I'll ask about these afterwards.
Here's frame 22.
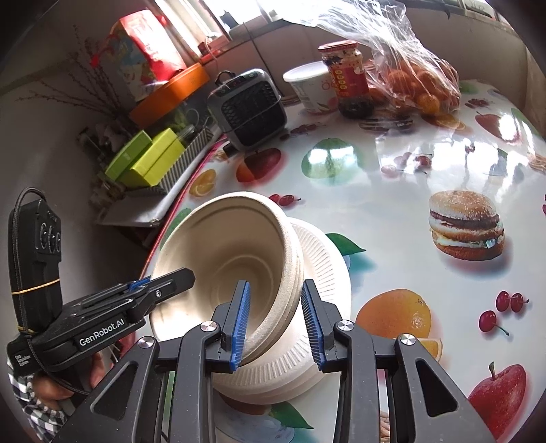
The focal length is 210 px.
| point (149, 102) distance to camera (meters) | 0.46 |
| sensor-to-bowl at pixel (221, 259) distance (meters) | 0.19 |
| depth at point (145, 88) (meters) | 0.43 |
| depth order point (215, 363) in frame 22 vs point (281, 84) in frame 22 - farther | point (281, 84) in frame 22 |
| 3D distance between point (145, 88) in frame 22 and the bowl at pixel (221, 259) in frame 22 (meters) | 0.61 |
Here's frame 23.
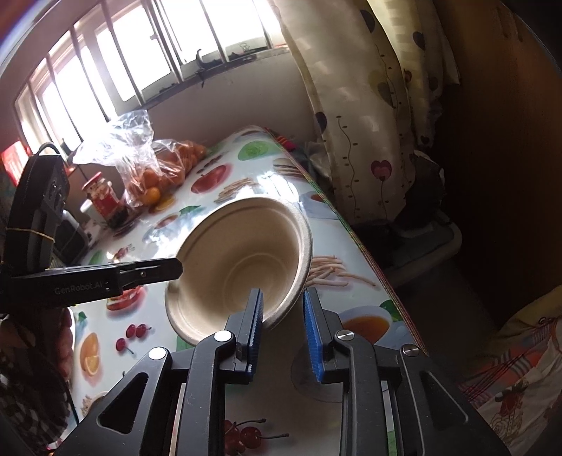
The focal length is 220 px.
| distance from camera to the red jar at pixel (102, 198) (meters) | 0.36 |
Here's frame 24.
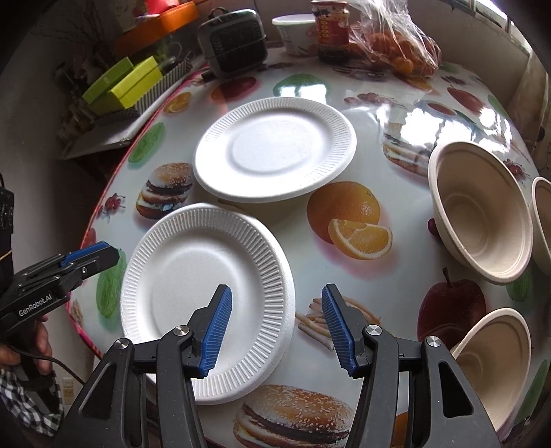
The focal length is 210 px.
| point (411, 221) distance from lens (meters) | 0.16 |
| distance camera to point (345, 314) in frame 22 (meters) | 0.14 |
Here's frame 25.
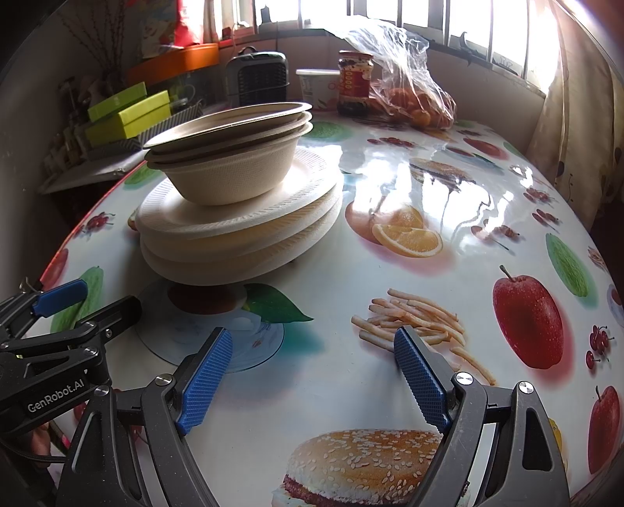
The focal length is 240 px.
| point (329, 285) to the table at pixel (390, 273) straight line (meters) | 0.04 |
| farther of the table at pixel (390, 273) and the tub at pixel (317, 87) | tub |
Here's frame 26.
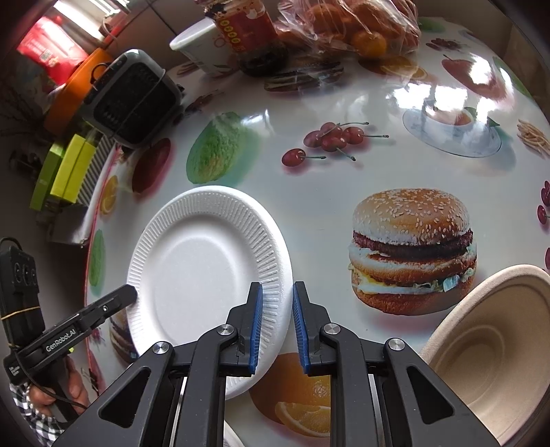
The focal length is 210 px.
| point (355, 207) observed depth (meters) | 0.13 |
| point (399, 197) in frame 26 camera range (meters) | 0.12 |
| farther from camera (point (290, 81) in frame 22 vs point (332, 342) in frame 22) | point (290, 81) in frame 22 |
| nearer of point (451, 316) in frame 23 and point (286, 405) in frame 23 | point (286, 405) in frame 23 |
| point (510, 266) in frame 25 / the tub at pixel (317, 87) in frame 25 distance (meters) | 0.45 |
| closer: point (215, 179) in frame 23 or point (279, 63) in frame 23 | point (215, 179) in frame 23 |
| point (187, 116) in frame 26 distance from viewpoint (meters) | 0.24 |
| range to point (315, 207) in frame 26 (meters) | 0.14 |
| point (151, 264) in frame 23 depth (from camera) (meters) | 0.14 |
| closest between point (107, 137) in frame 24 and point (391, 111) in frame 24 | point (391, 111) in frame 24 |
